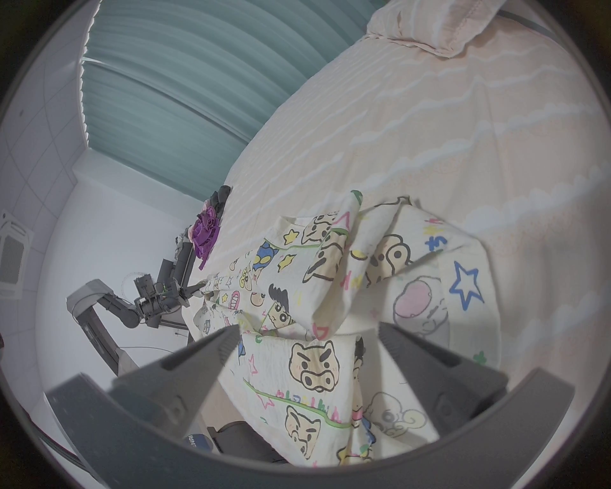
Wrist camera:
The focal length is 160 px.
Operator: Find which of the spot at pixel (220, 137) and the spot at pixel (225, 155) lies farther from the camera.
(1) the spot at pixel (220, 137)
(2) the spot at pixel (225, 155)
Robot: 2
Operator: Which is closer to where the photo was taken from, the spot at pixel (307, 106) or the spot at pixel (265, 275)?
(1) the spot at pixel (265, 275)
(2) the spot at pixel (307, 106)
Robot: 1
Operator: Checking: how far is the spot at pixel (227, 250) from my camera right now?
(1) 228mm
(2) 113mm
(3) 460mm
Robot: 3
